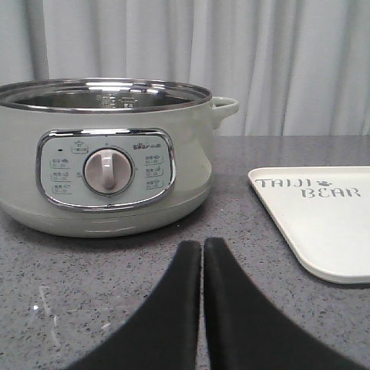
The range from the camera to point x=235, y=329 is 71 mm.
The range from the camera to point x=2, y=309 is 296 mm.
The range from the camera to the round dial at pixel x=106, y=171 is 320 mm.
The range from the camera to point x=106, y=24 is 725 mm.
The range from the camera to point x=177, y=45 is 745 mm.
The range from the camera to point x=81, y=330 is 277 mm.
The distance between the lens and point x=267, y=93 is 770 mm.
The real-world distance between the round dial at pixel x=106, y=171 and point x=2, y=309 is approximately 128 mm.
